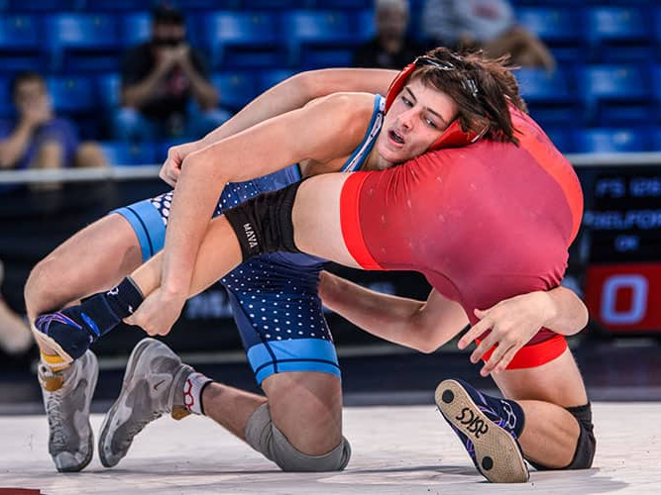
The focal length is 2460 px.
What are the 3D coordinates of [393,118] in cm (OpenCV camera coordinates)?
(14, -30, 562)

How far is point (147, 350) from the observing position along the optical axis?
22.5 feet

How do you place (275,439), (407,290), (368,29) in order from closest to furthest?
(275,439) → (407,290) → (368,29)

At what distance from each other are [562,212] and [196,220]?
0.83 meters

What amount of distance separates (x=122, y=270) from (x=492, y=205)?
1.14m

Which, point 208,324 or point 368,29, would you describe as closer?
point 208,324

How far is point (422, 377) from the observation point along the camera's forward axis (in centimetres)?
1050

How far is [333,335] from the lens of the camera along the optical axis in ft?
38.1

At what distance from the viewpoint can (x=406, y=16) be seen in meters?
14.3

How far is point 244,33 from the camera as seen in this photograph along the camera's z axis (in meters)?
14.9

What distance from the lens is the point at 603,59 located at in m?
15.8

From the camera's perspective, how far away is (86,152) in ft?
40.7

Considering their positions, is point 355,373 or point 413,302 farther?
point 355,373

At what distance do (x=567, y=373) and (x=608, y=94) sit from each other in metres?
9.76

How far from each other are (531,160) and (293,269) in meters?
1.30

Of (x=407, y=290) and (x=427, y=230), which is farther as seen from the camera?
(x=407, y=290)

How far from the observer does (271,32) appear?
15.0 meters

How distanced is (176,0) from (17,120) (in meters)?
2.93

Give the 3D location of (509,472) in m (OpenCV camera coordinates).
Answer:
(0.38, 0.47, 5.16)

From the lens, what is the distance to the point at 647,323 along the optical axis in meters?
12.2

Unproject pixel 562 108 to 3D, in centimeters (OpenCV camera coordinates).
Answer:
(142, -85, 1503)

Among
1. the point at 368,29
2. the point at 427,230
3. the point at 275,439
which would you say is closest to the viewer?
the point at 427,230

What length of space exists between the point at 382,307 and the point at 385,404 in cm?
246
